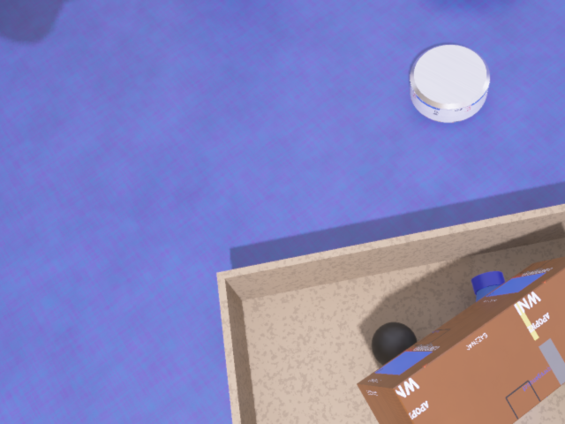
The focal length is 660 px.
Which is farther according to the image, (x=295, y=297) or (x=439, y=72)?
(x=439, y=72)

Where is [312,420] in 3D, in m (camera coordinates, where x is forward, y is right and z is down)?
(0.617, 0.028, 0.194)

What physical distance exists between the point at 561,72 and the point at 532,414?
37.5 cm

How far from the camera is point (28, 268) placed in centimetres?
73.6

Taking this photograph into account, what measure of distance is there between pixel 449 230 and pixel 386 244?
0.192 feet

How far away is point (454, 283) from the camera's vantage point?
648mm

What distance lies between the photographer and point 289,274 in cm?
62.7

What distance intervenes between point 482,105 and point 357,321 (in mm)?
278

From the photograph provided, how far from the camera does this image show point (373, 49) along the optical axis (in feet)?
2.560

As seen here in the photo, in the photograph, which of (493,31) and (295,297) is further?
(493,31)

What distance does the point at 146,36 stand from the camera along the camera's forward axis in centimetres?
84.5

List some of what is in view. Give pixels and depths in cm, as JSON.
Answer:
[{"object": "can", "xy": [448, 83], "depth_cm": 70.4}, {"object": "ball", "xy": [391, 341], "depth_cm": 59.2}, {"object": "box", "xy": [502, 349], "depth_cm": 47.2}]

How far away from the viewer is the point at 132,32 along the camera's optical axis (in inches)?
33.54

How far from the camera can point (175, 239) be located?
2.365ft

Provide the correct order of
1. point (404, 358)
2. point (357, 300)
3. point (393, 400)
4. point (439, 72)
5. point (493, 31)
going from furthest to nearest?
point (493, 31) → point (439, 72) → point (357, 300) → point (404, 358) → point (393, 400)

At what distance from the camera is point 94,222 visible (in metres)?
0.747

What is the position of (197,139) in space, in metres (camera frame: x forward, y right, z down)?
(0.769, -0.099, -0.084)

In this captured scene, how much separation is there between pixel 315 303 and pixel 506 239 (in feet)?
0.643
